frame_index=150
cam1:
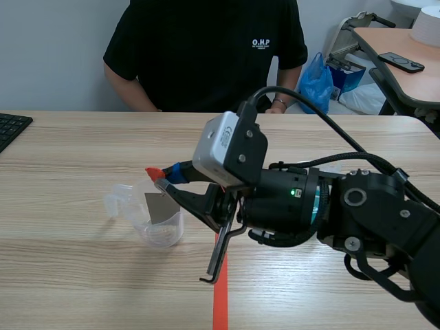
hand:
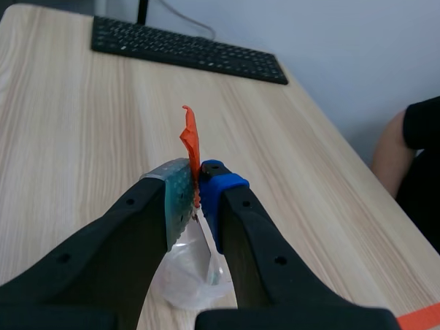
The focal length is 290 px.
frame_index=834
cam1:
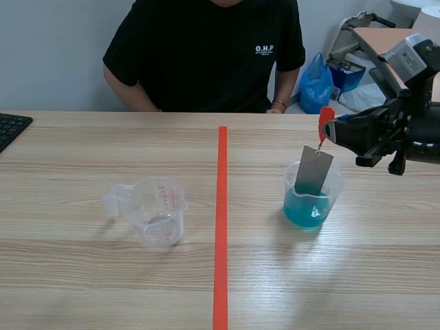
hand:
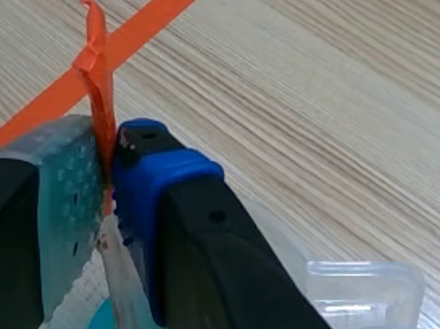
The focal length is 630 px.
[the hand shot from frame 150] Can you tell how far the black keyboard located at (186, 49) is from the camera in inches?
23.0
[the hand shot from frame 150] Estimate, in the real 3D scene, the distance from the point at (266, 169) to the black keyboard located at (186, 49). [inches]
12.7
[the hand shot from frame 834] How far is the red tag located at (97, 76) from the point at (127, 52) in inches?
9.7
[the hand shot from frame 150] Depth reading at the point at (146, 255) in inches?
3.6
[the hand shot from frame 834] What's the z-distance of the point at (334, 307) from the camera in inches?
8.8
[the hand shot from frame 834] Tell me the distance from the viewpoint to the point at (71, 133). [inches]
4.6
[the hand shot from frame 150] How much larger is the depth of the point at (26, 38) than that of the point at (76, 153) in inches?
4.8
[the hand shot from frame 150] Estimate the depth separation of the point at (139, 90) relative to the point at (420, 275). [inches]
3.3
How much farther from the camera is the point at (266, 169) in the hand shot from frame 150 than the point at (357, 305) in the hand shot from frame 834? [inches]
8.0
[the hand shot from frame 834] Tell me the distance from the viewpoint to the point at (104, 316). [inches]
10.2
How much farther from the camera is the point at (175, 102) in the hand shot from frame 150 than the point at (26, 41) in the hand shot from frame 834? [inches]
4.3
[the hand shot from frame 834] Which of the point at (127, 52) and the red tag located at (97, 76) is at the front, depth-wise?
red tag located at (97, 76)
